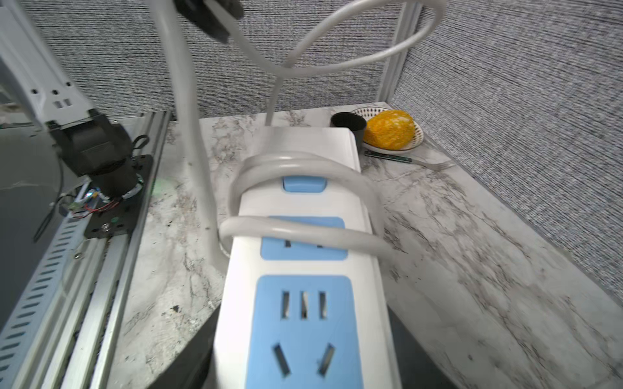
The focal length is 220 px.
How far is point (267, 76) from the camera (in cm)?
69.2
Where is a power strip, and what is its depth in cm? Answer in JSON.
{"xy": [273, 350], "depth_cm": 6.8}
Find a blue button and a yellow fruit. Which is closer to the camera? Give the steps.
Blue button: pixel (297, 184), depth ≈ 9.8 cm
Yellow fruit: pixel (390, 131), depth ≈ 53.8 cm
Compare the depths: 9.8 < 53.8
Closer: blue button
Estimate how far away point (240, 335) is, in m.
0.069
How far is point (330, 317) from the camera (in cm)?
7.2
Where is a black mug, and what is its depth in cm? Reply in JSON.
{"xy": [345, 119], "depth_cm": 52.1}
